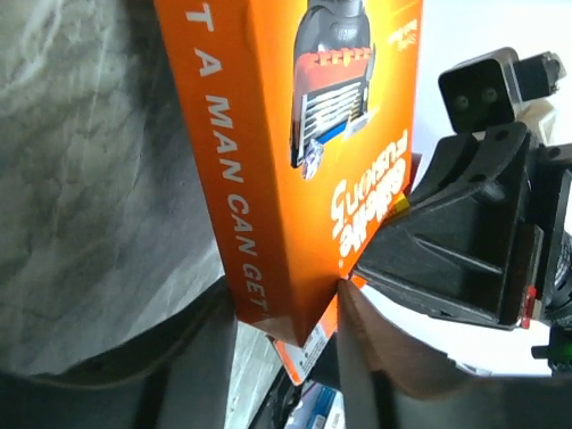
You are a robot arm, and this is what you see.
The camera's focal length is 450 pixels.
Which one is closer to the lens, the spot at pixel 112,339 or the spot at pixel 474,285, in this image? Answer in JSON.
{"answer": "spot at pixel 112,339"}

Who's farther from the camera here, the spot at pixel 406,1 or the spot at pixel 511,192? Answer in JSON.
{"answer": "spot at pixel 511,192"}

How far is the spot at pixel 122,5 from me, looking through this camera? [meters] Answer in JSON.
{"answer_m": 0.098}

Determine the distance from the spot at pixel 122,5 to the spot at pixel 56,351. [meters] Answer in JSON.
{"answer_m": 0.082}

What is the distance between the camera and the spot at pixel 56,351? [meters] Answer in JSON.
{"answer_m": 0.110}

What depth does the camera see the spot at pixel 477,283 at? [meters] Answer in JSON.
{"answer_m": 0.201}

